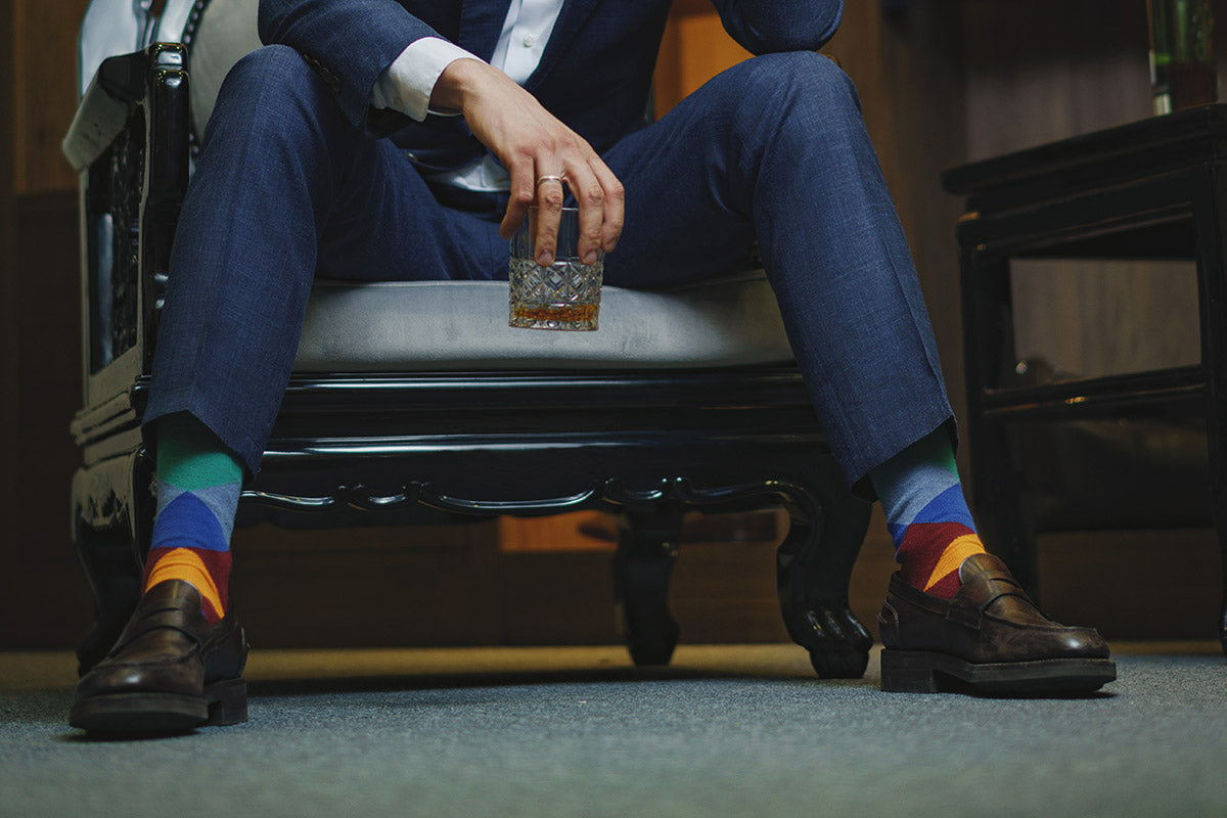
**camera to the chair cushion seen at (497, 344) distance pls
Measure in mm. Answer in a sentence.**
The chair cushion seen at (497, 344) appears at a camera distance of 2048mm.

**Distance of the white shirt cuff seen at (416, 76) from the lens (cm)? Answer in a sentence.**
The white shirt cuff seen at (416, 76) has a depth from the camera of 182.0cm.

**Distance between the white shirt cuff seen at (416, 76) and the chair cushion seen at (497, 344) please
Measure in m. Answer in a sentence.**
The white shirt cuff seen at (416, 76) and the chair cushion seen at (497, 344) sit about 0.337m from each other.

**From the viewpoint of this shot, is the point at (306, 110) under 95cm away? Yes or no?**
no

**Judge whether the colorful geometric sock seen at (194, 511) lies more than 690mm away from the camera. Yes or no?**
yes

